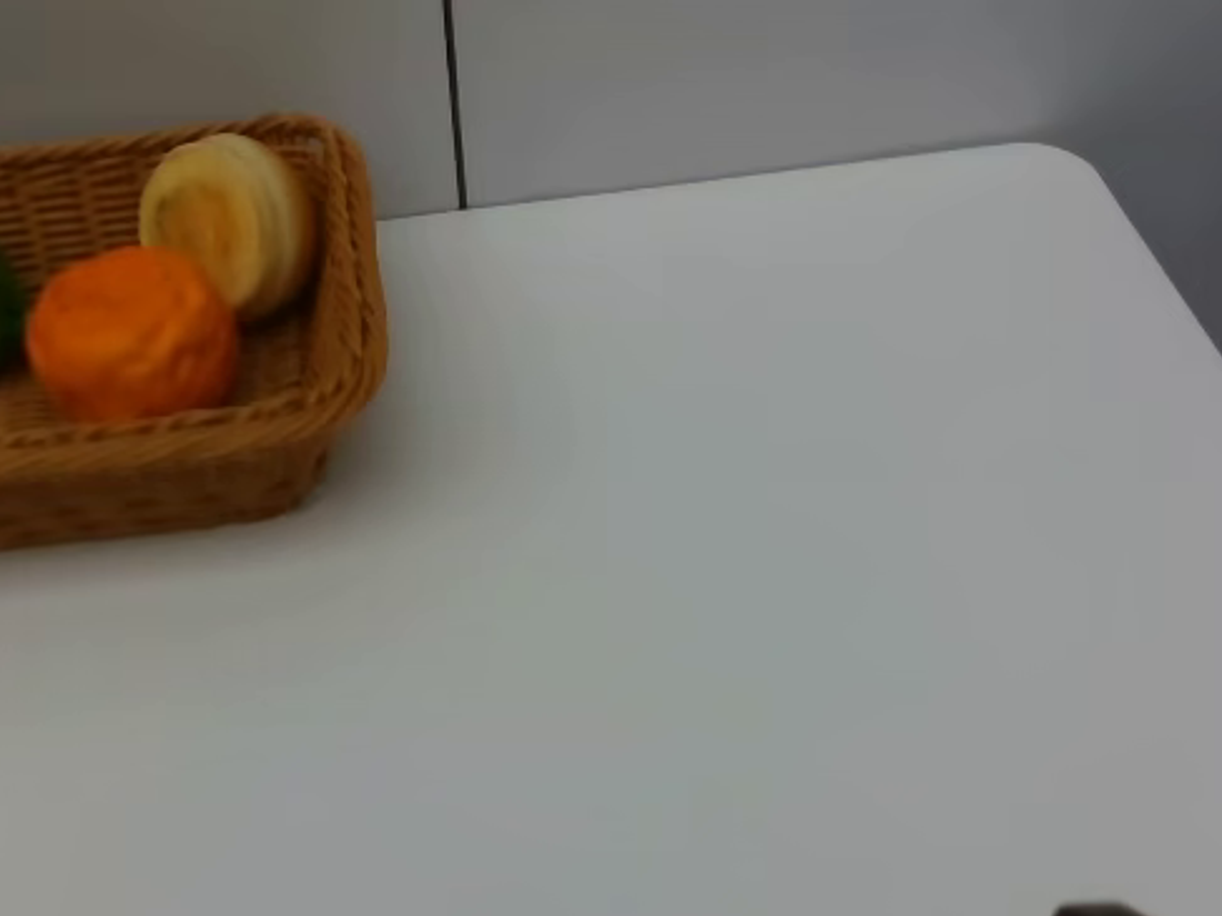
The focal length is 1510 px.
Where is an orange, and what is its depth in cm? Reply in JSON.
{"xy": [131, 327], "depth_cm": 52.9}
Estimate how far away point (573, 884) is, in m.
0.430
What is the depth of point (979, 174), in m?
0.675
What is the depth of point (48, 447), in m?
0.481
